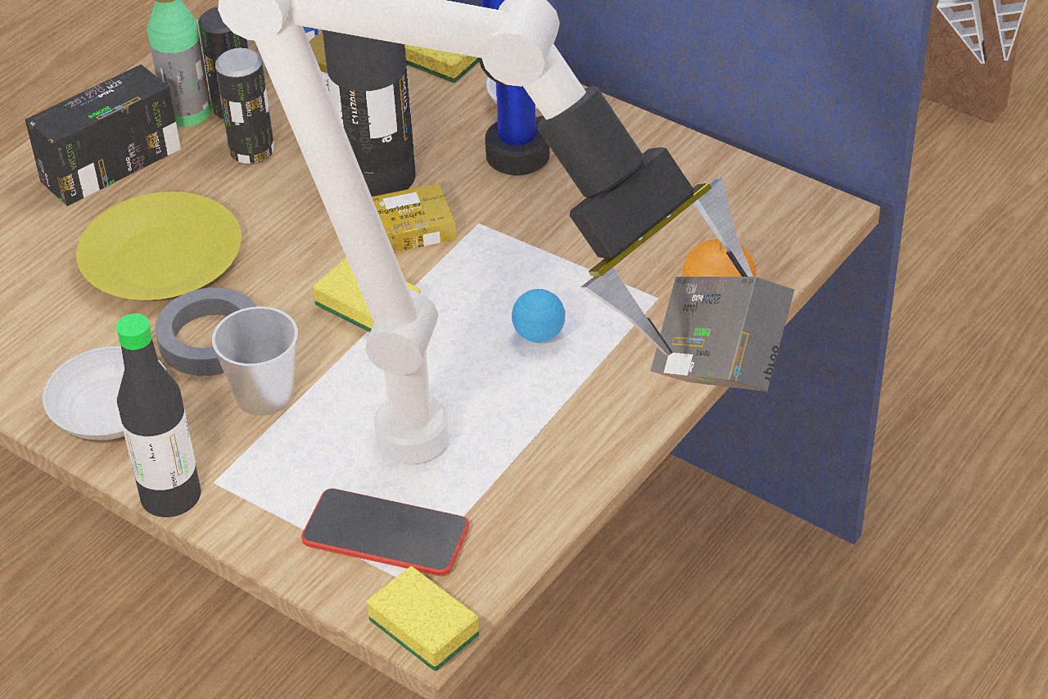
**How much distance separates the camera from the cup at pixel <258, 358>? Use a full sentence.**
The image puts the cup at pixel <258, 358> at a depth of 2.11 meters.

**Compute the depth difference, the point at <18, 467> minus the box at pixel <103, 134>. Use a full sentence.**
Seen from the camera, the point at <18, 467> lies further off than the box at pixel <103, 134> by about 0.56 meters.

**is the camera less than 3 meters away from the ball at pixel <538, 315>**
yes

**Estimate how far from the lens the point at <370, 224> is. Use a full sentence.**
The distance between the lens and the point at <370, 224> is 1.84 meters.

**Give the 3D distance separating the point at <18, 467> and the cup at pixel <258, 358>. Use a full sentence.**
The Euclidean distance from the point at <18, 467> to the cup at pixel <258, 358> measures 0.89 meters.

